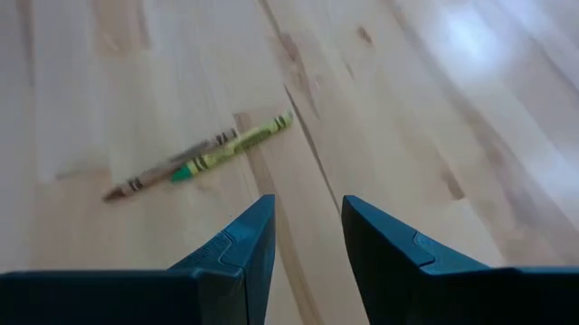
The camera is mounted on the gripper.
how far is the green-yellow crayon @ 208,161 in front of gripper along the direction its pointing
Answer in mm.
89 millimeters or so.
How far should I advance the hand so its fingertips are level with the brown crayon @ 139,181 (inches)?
3.0 inches ahead.
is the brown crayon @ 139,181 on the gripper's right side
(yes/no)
No
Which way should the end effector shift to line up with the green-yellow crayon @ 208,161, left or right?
Left.
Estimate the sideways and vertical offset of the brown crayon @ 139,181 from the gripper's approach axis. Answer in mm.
Move the gripper 106 millimeters left and 23 millimeters down.
